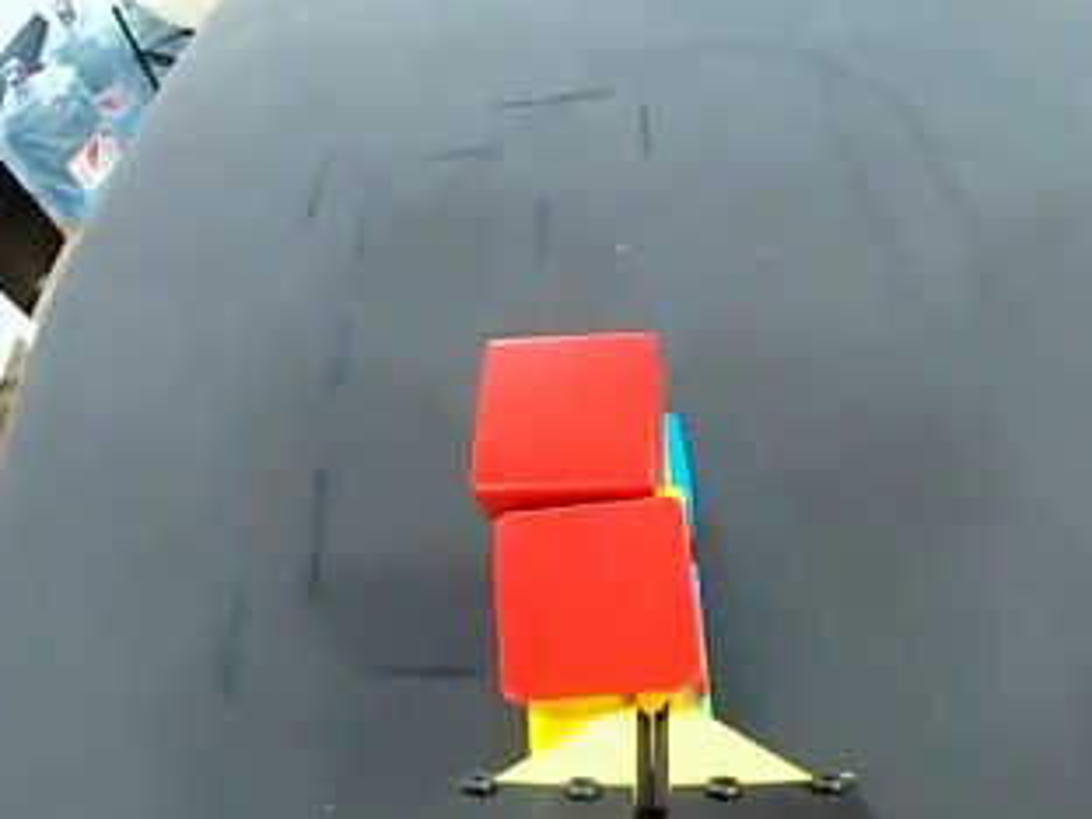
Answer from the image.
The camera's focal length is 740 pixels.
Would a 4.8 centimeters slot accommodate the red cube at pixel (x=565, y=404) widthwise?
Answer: yes
